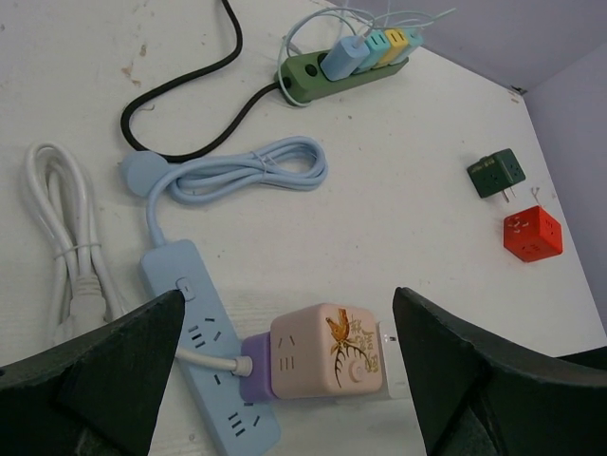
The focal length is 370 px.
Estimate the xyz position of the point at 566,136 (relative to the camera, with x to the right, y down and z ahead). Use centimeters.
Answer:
(56.2, -20.7, 79.9)

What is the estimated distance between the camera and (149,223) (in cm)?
29.1

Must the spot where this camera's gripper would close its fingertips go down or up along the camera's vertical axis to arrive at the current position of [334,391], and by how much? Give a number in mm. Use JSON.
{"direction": "down", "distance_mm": 72}

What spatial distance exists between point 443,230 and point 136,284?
1.308 feet

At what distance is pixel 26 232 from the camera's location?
26.2 centimetres

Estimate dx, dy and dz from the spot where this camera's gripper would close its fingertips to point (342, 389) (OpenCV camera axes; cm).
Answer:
(2.8, 7.2, 7.5)

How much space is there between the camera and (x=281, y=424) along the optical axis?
31.2cm

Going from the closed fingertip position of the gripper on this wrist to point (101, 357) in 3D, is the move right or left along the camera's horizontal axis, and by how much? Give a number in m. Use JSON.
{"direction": "left", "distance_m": 0.041}

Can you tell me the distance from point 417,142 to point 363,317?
37.4cm

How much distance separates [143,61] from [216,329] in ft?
0.88

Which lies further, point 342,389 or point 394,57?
point 394,57

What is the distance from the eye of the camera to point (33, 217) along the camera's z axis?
0.27m

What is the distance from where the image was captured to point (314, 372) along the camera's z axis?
22.6 cm

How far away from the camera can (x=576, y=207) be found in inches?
30.19

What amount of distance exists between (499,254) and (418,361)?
0.53 m

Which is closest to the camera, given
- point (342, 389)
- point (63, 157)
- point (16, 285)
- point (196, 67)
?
point (342, 389)

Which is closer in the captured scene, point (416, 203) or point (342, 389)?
point (342, 389)

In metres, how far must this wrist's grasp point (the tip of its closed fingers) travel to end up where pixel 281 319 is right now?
0.12

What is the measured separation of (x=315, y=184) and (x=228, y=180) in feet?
0.35

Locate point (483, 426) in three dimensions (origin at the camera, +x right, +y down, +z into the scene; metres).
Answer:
(0.036, 0.040, 0.075)

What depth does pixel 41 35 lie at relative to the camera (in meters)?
0.31

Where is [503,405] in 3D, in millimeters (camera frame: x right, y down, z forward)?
(36, 32, 68)

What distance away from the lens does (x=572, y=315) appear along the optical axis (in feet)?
2.06

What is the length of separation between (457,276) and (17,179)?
1.592ft

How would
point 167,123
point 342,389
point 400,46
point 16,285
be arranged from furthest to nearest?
point 400,46
point 167,123
point 16,285
point 342,389

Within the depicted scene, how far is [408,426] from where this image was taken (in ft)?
1.24

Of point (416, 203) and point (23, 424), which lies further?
point (416, 203)
